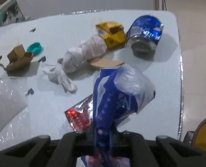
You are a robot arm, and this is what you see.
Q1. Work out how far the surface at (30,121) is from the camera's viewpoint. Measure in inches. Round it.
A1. About 13 inches.

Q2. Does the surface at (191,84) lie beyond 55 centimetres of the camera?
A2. yep

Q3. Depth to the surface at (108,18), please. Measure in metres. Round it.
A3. I'd estimate 0.52 metres.

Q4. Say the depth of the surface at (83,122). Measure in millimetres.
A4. The surface at (83,122) sits about 275 millimetres away.

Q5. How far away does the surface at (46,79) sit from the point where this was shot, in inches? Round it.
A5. It's roughly 16 inches from the lens.

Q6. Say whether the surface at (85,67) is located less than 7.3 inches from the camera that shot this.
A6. nope

